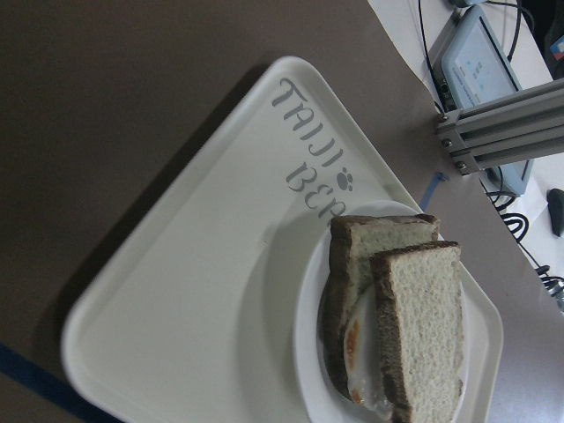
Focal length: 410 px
The z-distance from the camera to pixel column 235, row 338 is 0.258m.
The depth of pixel column 450, row 179 exceeds that of pixel column 190, row 105 by 0.187m.
Given pixel column 192, row 209 and pixel column 399, row 204, the farther one from the lens is pixel column 399, row 204.
